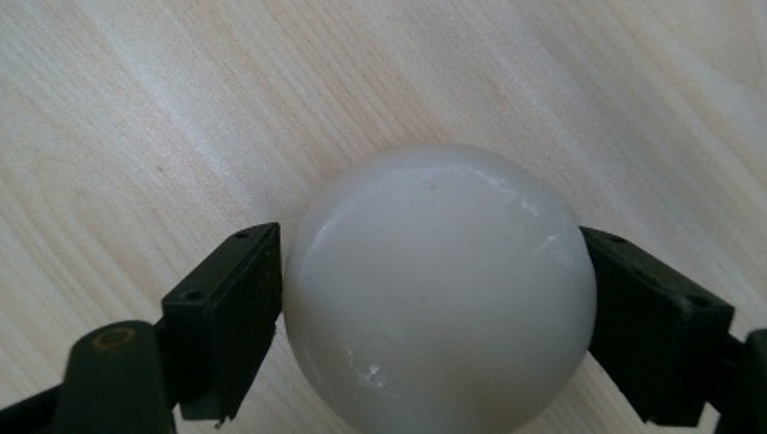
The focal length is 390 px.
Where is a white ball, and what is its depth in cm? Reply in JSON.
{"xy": [440, 292], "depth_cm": 7.2}
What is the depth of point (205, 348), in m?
0.063
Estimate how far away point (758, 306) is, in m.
0.112
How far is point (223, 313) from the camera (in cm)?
6.5
